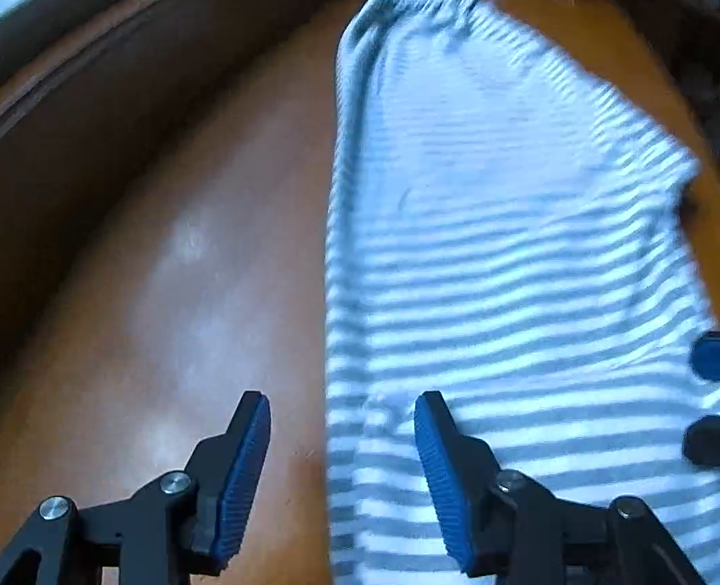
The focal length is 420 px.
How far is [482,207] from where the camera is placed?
19.7cm

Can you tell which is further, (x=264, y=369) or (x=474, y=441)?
(x=264, y=369)

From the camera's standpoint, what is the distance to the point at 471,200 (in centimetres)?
20.2

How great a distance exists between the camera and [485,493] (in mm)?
77

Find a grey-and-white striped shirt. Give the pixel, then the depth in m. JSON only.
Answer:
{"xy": [497, 260], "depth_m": 0.175}

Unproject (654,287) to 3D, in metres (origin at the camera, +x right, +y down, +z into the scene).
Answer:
(0.129, -0.002, 0.151)

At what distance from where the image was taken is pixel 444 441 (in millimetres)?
97

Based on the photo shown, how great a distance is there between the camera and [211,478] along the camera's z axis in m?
0.077

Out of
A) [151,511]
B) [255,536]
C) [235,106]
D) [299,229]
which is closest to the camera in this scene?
[151,511]

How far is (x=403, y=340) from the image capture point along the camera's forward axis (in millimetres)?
166

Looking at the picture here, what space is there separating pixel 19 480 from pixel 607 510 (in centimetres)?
24.6

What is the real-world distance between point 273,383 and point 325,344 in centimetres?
2.7

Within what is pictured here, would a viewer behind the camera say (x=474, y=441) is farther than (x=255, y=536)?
No

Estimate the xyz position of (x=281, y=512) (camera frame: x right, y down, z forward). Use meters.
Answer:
(-0.028, 0.081, 0.138)

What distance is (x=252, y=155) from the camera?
258 mm

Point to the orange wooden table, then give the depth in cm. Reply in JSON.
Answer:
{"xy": [163, 301], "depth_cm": 19.9}

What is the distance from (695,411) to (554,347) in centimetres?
6.3

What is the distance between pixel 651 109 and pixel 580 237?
0.206 meters

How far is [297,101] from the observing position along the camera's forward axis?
0.292m
